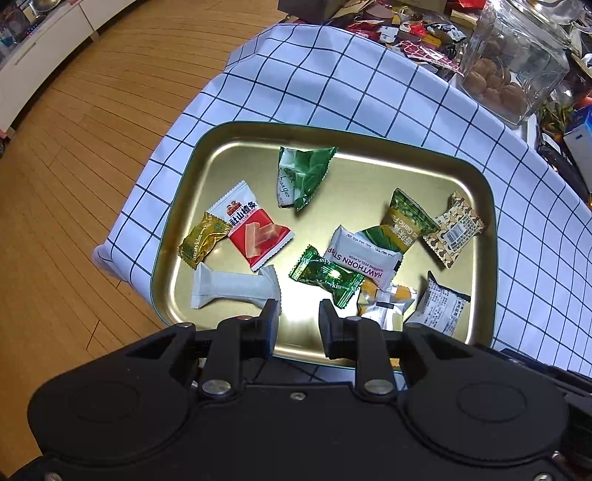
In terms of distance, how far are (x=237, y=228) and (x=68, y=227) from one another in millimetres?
702

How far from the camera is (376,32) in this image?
293 millimetres

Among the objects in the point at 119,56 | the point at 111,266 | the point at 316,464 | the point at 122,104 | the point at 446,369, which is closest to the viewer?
the point at 316,464

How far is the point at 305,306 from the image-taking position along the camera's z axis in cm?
23.6

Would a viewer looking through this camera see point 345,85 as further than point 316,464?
Yes

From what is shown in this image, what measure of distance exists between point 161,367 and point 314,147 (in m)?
0.26

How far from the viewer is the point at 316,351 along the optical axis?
0.22 metres

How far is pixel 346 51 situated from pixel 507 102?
24.3 centimetres

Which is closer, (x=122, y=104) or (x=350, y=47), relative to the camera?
(x=350, y=47)

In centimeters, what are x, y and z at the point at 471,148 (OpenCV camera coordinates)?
(20.0, -10.7, 26.2)

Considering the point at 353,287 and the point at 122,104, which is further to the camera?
the point at 122,104

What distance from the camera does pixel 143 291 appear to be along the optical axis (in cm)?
24.7

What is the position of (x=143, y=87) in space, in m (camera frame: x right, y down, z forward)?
(-0.536, -0.529, 0.735)

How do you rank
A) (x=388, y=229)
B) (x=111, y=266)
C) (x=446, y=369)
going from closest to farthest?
(x=446, y=369) < (x=388, y=229) < (x=111, y=266)

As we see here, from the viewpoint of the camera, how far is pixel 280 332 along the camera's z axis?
230mm

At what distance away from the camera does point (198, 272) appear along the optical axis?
23.5 cm

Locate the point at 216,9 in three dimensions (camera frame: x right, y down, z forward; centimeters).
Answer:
(-37.5, -105.1, 88.4)

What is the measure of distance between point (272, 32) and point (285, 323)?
13.94 inches

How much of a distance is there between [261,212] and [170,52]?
3.261ft

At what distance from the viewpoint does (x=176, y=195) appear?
233 millimetres

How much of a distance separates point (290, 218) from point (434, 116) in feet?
0.66

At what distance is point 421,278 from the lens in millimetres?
242

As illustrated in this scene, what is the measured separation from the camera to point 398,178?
27.0 cm
